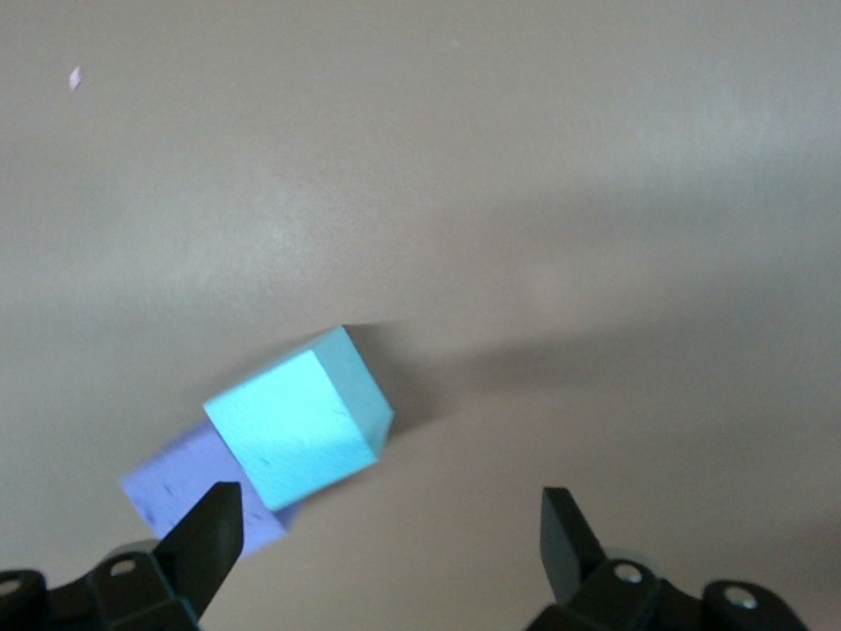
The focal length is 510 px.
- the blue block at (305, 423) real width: 0.078 meters
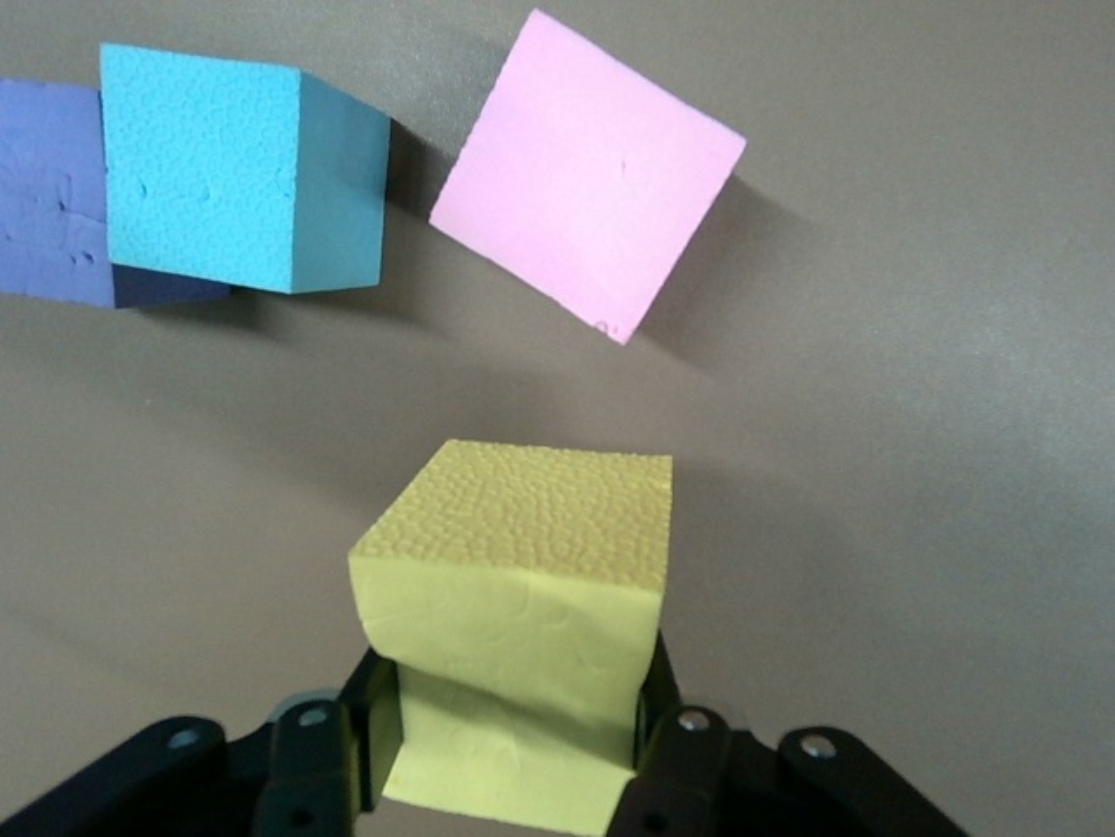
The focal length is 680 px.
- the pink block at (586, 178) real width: 0.063 meters
